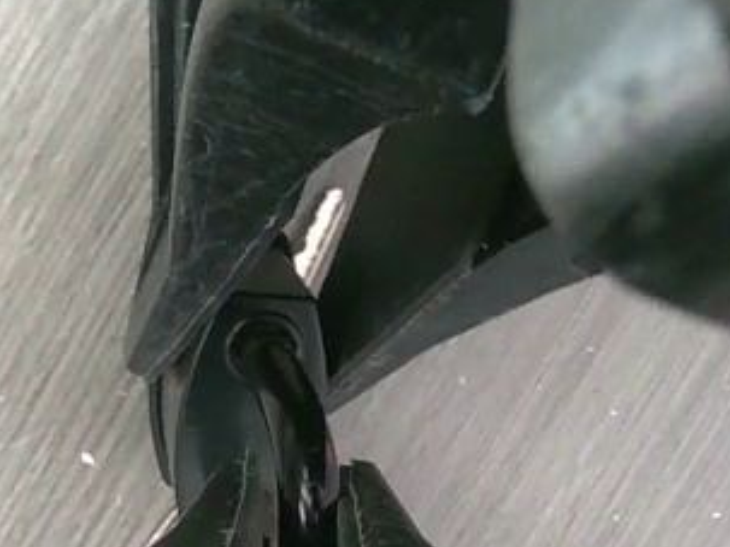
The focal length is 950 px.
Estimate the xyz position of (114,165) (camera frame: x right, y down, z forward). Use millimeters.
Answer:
(-56, -24, 213)

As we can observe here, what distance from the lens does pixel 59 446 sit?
220 millimetres

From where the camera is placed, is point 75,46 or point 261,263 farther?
point 75,46

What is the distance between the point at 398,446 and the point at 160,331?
11.2 centimetres

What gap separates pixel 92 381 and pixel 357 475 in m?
0.110

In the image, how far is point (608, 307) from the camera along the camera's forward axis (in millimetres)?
254

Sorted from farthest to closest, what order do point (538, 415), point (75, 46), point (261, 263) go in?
1. point (538, 415)
2. point (75, 46)
3. point (261, 263)

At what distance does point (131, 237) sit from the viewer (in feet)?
0.711

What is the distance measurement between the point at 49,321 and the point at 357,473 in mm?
111

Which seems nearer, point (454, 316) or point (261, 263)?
point (454, 316)

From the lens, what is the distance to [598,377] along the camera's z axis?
25.6 cm

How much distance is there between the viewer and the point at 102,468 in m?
0.223

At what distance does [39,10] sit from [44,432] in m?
0.095

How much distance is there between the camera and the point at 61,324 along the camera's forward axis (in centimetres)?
21.5

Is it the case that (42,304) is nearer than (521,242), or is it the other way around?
(521,242)

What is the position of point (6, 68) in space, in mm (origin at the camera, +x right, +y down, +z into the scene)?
(-77, -44, 204)

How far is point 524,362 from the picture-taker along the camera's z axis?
9.83 inches

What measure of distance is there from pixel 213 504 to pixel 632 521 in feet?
0.601

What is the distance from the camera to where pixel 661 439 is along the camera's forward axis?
0.265 m

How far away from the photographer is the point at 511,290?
123 millimetres

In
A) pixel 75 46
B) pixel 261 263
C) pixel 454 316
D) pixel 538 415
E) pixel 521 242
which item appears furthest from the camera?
pixel 538 415

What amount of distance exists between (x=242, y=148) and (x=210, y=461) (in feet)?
0.216

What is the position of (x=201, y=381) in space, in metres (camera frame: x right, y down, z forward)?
(-0.026, 0.017, 0.146)
